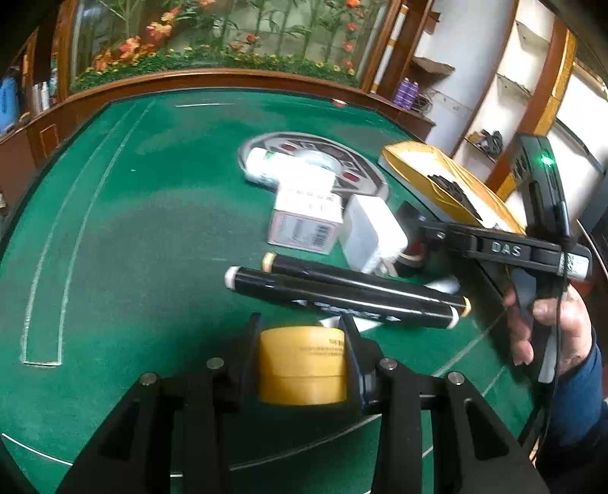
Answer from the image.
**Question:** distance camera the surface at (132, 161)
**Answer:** 21.2 centimeters

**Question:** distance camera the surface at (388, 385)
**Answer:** 6.6 centimeters

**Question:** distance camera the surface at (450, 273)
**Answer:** 21.8 centimeters

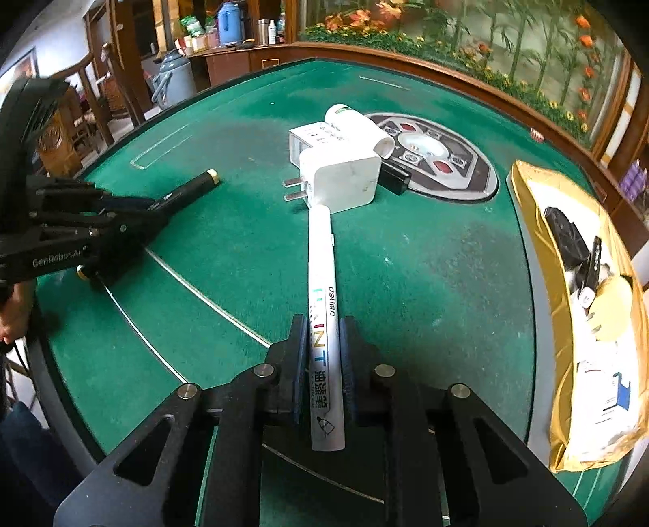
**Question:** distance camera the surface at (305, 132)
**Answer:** 19.4 centimeters

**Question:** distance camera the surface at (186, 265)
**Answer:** 15.8 centimeters

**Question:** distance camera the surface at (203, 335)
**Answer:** 13.2 centimeters

